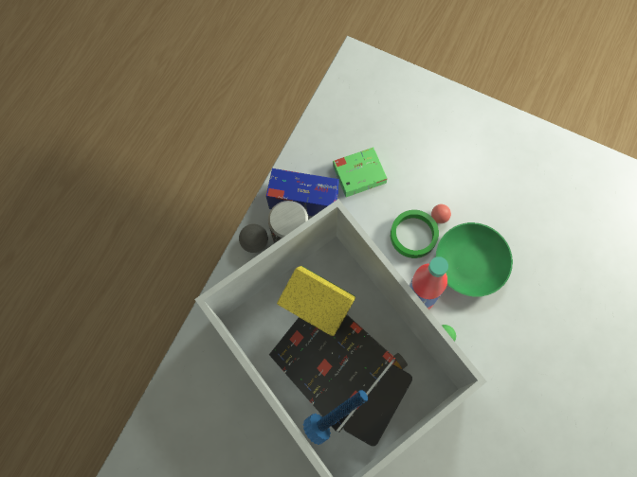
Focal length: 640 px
The depth of point x=270, y=344 is 121 centimetres.
The camera sees the bottle located at x=430, y=281 at a depth of 106 centimetres.
From the viewpoint of this photo, the book located at x=332, y=363 is 110 centimetres away.
The distance between the camera and the bowl located at x=475, y=258 comes out to 126 centimetres.
